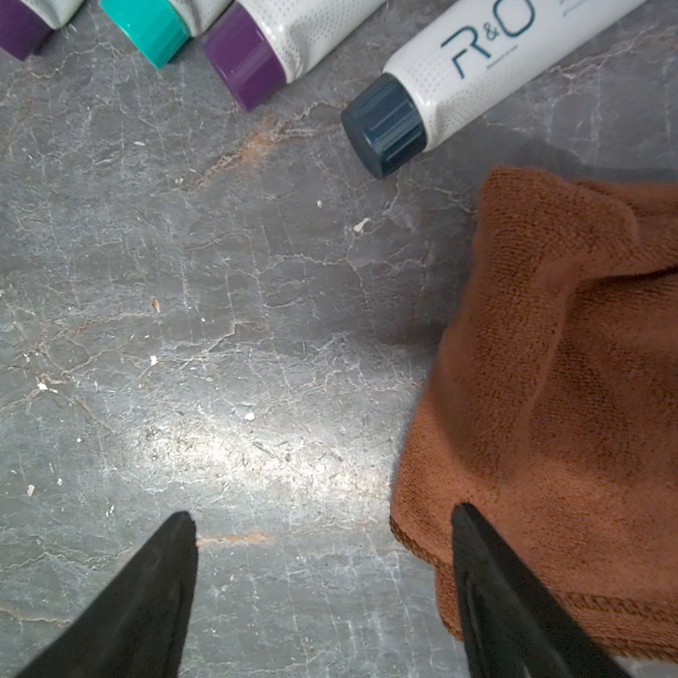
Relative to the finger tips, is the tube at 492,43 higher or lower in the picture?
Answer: Higher.
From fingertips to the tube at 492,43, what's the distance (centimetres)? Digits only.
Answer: 14.7
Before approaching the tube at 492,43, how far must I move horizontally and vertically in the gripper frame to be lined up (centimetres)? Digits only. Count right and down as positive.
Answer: 5.3, -11.0
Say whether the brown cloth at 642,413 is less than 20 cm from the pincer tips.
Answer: Yes.
